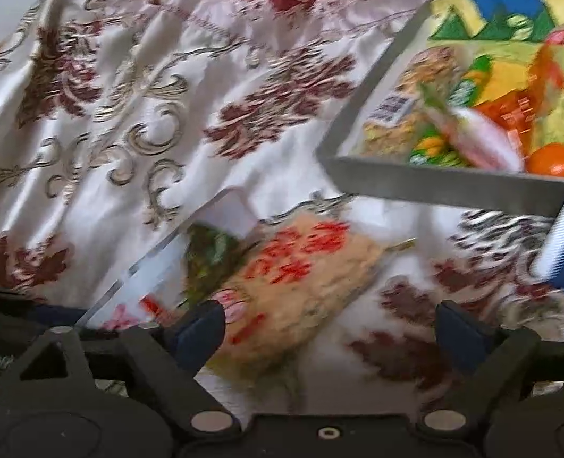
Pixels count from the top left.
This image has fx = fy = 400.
Relative to the camera, the spot at pixel [63, 167] sits at a depth of 39.2cm.
Relative to the camera, the spot at pixel [121, 137] sits at a depth of 34.0cm.
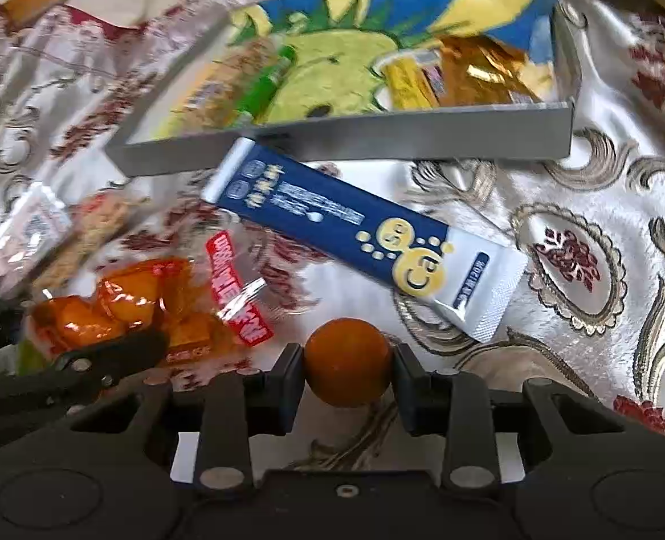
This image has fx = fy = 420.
Relative to the camera, the spot at pixel [547, 183] sits at a depth of 21.9cm.
Relative to the camera, the spot at pixel [386, 418] sits at a depth of 16.6cm.
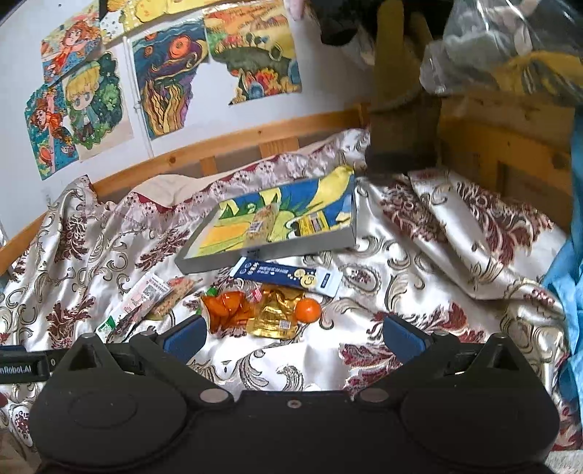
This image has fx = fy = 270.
Relative to the camera, the spot at pixel [378, 141] sits at a depth of 44.9cm.
Relative to the camera, the spot at pixel [174, 378] sits at a depth of 6.0cm.
